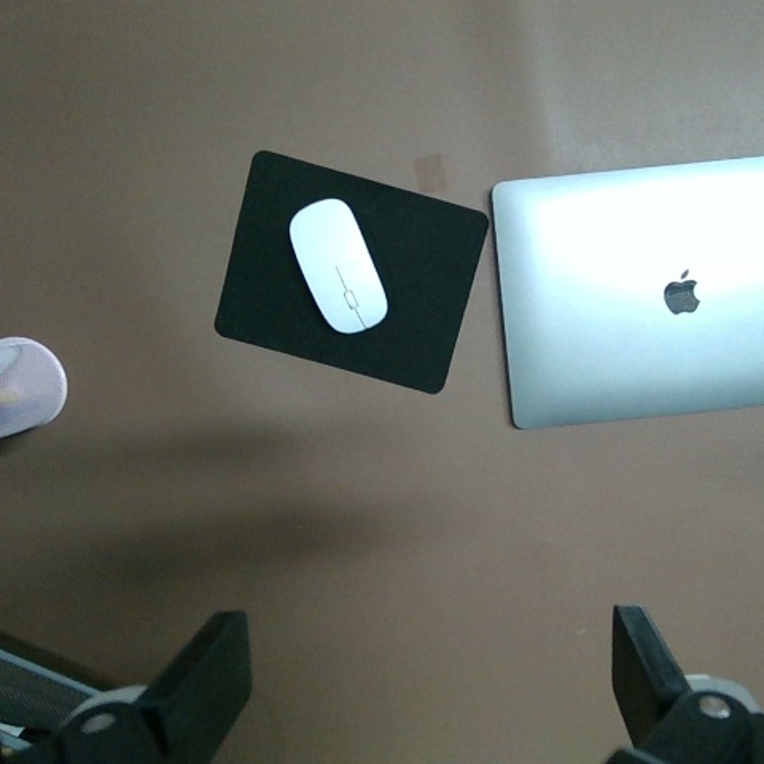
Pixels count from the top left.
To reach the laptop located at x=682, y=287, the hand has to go right.
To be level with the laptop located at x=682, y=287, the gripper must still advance 0.373 m.
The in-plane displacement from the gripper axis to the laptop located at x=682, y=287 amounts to 0.188 m right and 0.117 m up.
